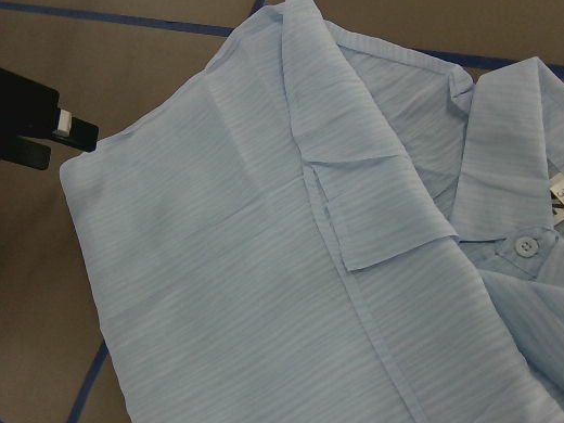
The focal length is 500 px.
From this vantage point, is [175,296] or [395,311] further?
[175,296]

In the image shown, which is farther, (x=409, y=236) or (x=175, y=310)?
(x=175, y=310)

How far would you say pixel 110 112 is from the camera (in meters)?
0.480

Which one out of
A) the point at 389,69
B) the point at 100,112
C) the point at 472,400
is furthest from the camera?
the point at 100,112

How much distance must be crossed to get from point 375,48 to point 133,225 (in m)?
0.245

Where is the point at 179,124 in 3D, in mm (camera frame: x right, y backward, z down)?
(-91, -440, -77)

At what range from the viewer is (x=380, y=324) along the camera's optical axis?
0.328m

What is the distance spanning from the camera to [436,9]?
380mm

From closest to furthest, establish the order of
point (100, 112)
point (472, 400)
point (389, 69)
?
1. point (472, 400)
2. point (389, 69)
3. point (100, 112)

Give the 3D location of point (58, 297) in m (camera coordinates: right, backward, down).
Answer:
(-0.194, -0.436, 0.075)

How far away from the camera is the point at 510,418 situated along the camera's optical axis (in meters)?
0.284

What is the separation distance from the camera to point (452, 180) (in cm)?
33.6

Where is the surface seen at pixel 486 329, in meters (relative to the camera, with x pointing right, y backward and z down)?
(0.122, -0.302, 0.070)

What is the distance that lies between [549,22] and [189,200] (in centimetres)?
29.7

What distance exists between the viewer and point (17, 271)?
463 mm

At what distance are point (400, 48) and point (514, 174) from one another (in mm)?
131

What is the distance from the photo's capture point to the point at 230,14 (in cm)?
45.9

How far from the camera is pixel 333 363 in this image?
0.331m

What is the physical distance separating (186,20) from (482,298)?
36.3 centimetres

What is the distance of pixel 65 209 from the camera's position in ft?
1.522

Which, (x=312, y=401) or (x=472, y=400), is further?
(x=312, y=401)

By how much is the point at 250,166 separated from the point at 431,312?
176 mm

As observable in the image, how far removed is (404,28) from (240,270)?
225 millimetres
